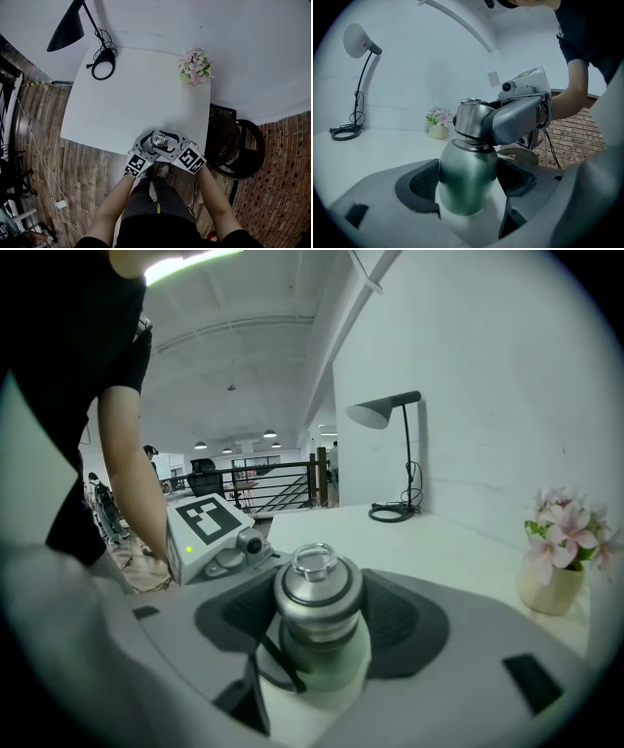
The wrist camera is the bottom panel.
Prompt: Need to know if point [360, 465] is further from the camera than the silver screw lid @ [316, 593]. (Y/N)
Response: Y

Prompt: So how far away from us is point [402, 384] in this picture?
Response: approx. 52.9 cm

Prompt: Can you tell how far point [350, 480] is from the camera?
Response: approx. 133.0 cm

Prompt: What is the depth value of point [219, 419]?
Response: approx. 421.4 cm

